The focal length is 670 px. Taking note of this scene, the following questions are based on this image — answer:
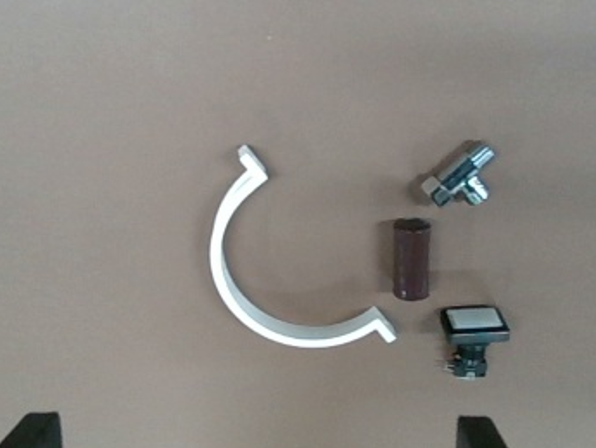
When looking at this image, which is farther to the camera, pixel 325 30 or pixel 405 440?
pixel 405 440

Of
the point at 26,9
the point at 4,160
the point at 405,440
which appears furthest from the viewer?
the point at 405,440

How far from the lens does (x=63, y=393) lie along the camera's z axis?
0.584 meters

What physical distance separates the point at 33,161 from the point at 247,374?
249mm

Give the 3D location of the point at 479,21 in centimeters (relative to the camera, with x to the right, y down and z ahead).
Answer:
(13.4, -15.0, 49.0)

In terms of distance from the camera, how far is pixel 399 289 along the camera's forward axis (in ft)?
1.755

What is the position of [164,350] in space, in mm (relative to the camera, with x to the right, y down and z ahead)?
(-113, 107, 573)

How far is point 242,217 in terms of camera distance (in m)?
0.535

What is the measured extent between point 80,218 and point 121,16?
0.528 ft

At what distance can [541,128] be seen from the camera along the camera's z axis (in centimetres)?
51.9

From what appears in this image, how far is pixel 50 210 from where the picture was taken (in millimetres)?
527

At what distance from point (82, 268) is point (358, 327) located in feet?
0.755

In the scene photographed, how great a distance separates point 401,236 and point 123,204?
0.719 feet

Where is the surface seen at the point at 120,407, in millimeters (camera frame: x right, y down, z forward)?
(-155, 160, 590)

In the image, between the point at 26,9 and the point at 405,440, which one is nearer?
the point at 26,9

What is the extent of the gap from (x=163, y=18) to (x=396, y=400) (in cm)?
37.5

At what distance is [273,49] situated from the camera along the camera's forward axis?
491 mm

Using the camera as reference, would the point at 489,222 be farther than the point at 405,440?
No

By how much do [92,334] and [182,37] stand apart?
258mm

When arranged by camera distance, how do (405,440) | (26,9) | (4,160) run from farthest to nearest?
(405,440)
(4,160)
(26,9)

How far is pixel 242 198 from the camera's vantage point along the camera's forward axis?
0.512m

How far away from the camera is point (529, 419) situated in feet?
2.001

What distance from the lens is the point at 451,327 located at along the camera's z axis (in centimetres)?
54.9
